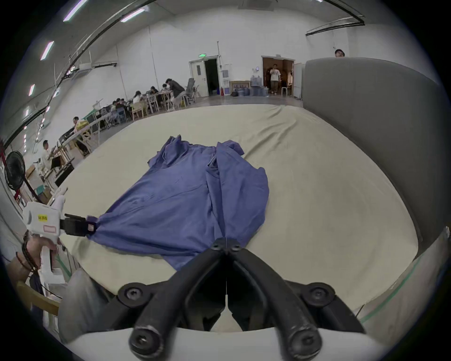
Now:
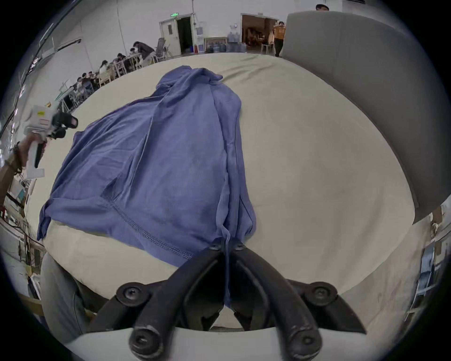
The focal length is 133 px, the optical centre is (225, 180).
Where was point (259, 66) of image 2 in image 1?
[285, 125]
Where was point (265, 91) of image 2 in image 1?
[292, 161]
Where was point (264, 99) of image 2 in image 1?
[292, 171]
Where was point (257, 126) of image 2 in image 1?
[287, 200]
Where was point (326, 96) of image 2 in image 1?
[342, 155]
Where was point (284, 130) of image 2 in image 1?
[306, 202]
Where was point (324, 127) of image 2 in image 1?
[337, 193]
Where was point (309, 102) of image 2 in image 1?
[327, 168]
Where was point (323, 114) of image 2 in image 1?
[338, 179]
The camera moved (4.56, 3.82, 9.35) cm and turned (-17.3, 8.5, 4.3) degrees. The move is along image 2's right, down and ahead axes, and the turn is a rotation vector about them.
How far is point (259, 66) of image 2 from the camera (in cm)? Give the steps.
Match in image 1: (285, 125)
Lens distortion: too large to triangulate
Depth: about 46.7 cm
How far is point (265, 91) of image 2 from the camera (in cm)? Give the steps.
Match in image 1: (292, 161)
Lens distortion: too large to triangulate
Depth: about 29.7 cm
